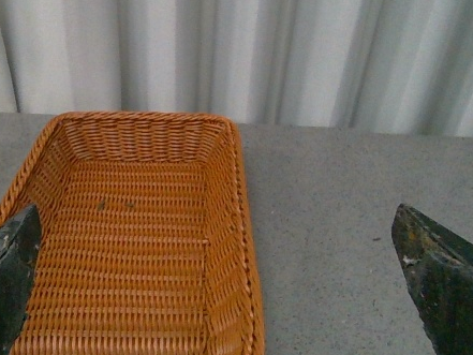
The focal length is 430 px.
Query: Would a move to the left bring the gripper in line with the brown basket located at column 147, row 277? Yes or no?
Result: Yes
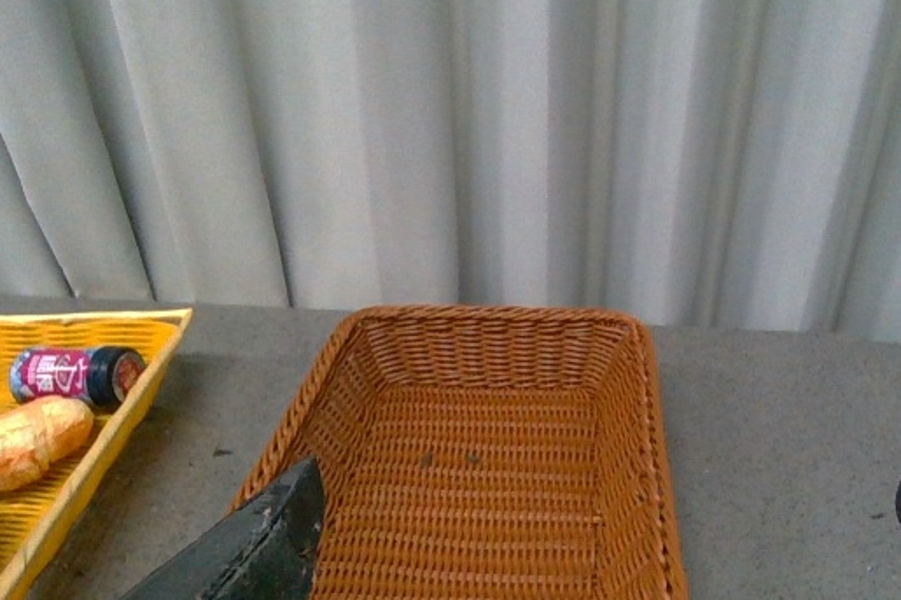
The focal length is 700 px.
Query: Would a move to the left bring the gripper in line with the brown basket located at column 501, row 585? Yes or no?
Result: Yes
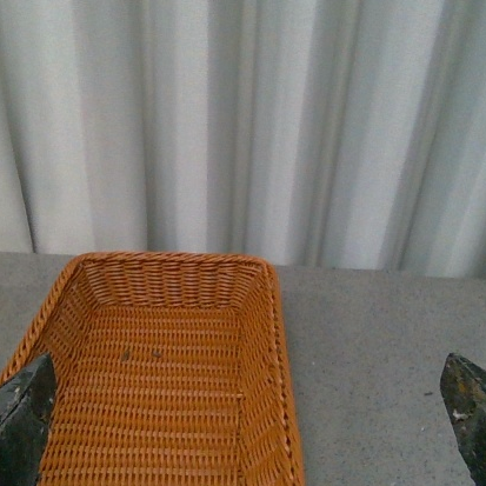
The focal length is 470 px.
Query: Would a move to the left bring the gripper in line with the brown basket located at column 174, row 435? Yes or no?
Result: Yes
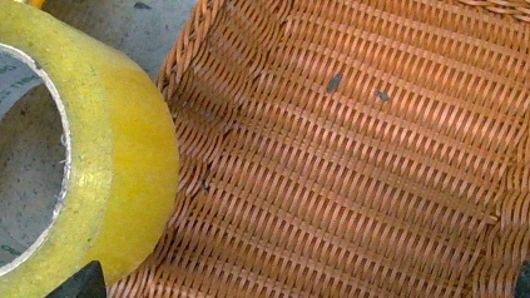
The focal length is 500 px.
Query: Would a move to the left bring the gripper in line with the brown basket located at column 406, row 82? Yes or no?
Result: No
